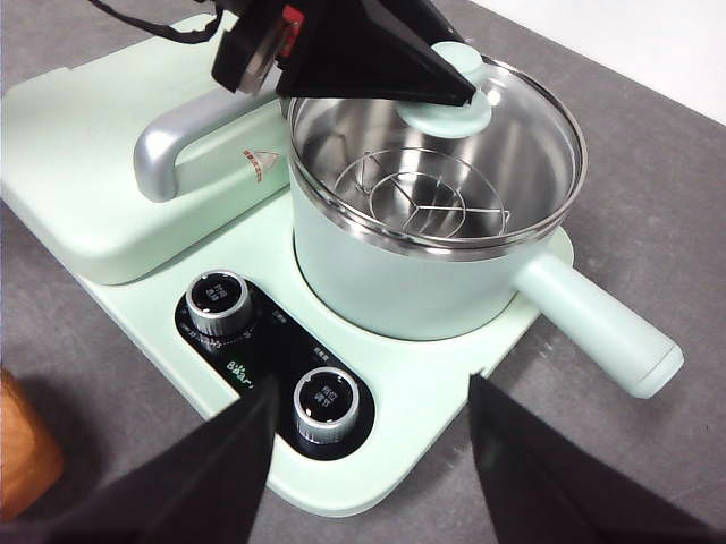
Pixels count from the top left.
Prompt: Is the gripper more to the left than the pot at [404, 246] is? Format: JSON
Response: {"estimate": true}

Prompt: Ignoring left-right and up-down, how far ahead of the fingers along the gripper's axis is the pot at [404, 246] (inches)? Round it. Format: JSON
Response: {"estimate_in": 5}

